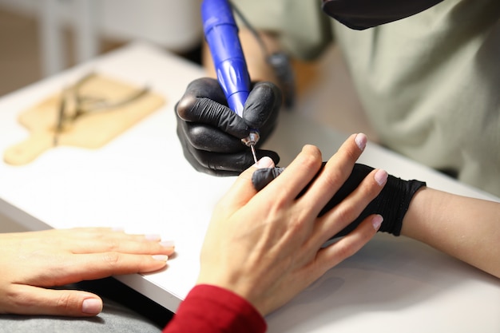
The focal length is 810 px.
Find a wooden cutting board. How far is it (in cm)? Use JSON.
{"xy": [83, 124], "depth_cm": 98.3}
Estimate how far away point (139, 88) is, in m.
1.062
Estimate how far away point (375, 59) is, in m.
0.993
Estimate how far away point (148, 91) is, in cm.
105.1
